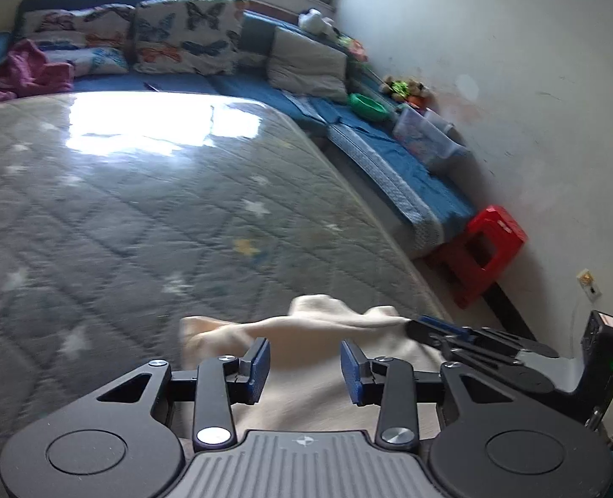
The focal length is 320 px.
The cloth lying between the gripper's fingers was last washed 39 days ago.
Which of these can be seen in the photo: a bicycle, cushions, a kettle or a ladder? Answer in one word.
Cushions

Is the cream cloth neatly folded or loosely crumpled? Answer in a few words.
Loosely crumpled

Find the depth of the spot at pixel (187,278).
I'd estimate 23 cm.

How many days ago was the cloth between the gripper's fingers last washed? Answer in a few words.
39 days ago

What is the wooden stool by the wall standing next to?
The stool looks plastic, not wooden; it's by the sofa.

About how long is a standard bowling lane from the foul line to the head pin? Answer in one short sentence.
It is about 18 metres, or 60 feet, long.

